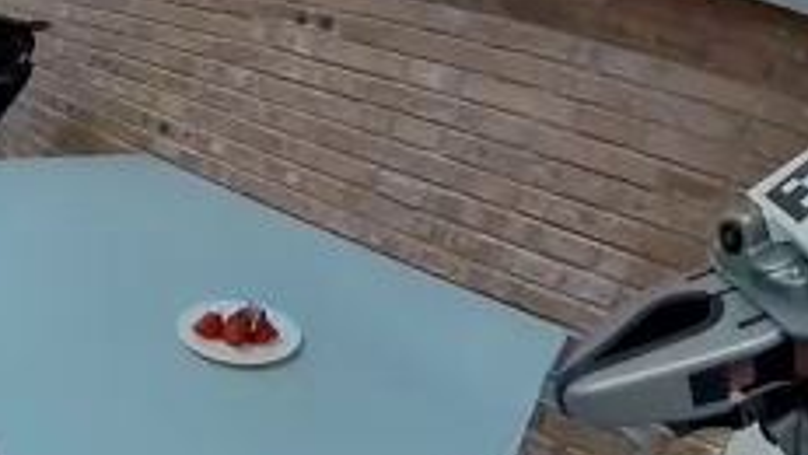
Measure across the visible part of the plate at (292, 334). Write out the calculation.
True size ≈ 14.6 cm
Opposite edges: (180, 334), (299, 334)
Size in pixels = 299 − 180 = 119 px
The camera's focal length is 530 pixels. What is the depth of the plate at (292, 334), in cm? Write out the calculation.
Distance from the camera = focal length × true size ÷ size in pixels = 530 × 14.6 ÷ 119 = 65.0 cm
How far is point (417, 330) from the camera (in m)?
0.793
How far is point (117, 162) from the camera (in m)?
1.126
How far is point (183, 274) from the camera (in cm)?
73.0
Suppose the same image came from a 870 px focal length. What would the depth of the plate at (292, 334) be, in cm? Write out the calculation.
Distance from the camera = focal length × true size ÷ size in pixels = 870 × 14.6 ÷ 119 = 106.7 cm
